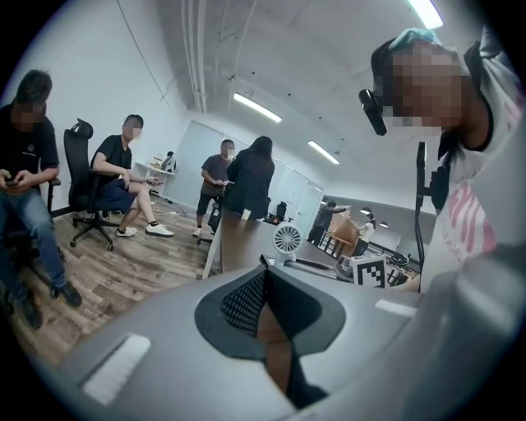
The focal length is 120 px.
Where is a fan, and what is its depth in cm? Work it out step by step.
Position in the image: (288, 238)
Endpoints: (274, 243), (302, 243)
Size in the image = 302 - 274 = 28 px
True size ≈ 5.6 cm
Distance from the camera = focal length · true size / size in the image = 120 · 5.6 / 28 = 24.0 cm
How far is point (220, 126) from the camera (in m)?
3.226
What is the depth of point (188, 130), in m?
2.925
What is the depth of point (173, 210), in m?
2.477
